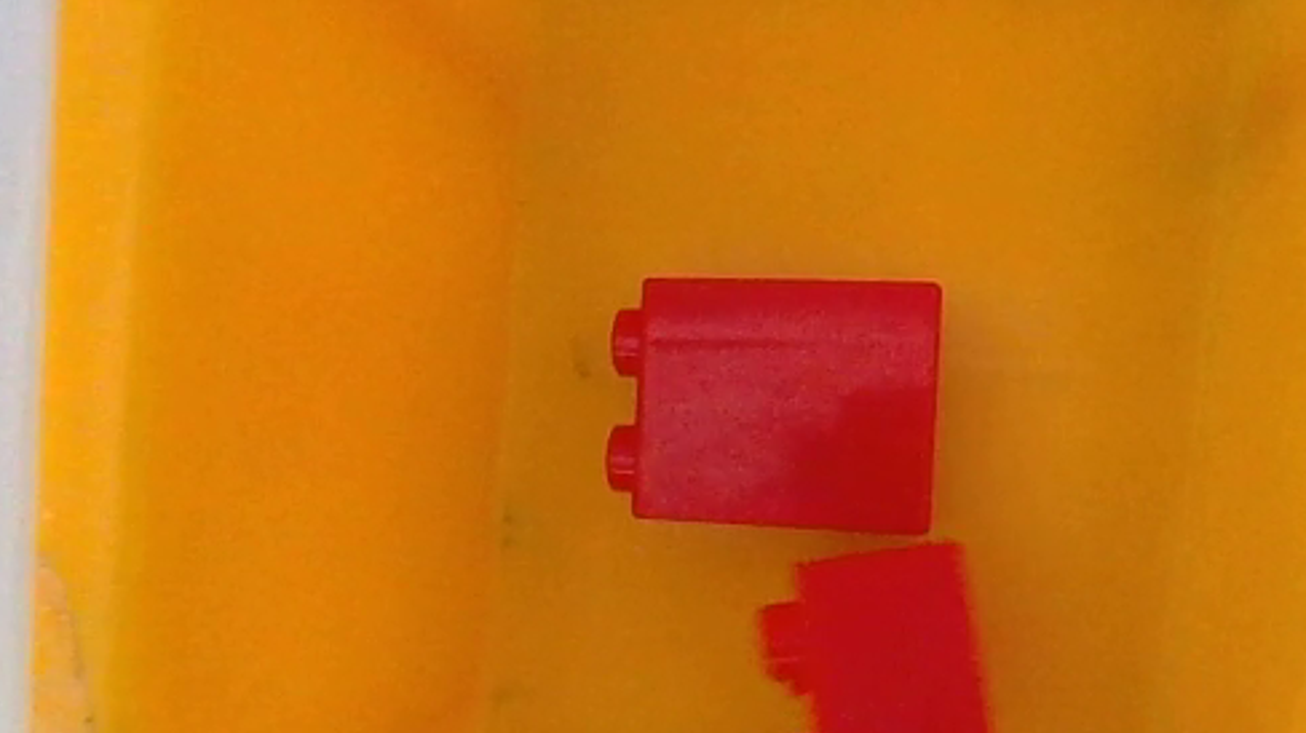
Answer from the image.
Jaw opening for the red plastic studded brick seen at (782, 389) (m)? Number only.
0.037
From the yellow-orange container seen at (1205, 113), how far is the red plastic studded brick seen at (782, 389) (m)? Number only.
0.066
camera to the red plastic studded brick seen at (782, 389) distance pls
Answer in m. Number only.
0.132
